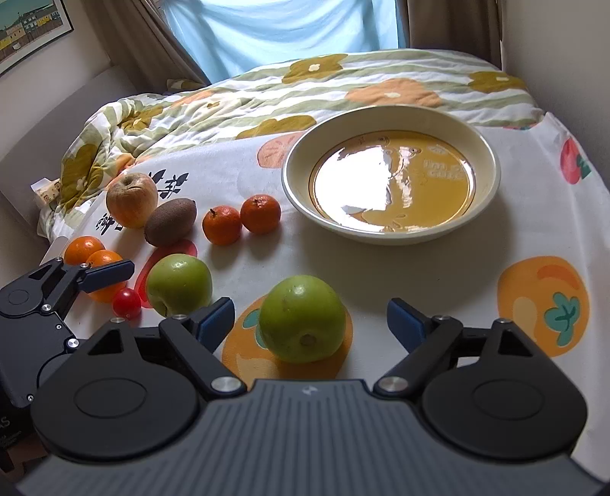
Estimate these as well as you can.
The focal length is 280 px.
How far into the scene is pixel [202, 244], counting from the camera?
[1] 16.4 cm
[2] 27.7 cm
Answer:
2
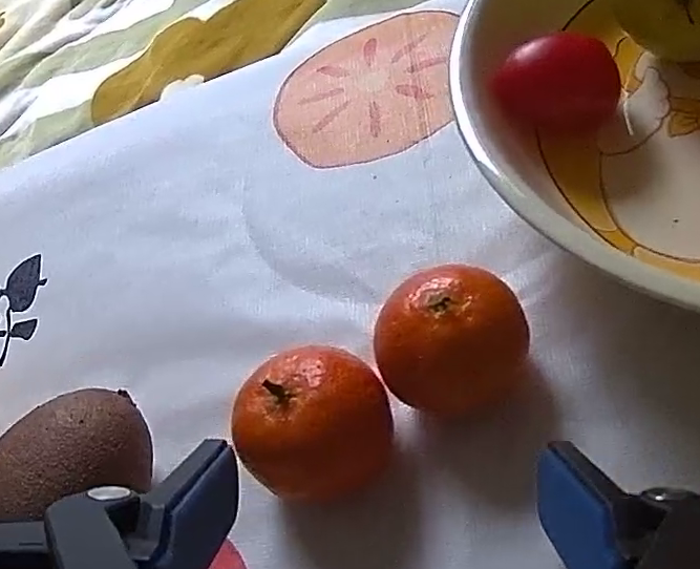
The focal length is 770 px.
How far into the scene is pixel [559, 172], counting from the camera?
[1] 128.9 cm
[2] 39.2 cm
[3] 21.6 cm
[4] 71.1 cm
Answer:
3
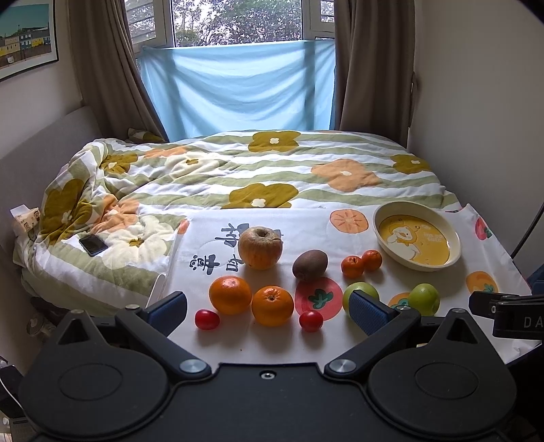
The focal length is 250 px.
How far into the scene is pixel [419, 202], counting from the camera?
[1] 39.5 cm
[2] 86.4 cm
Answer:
2
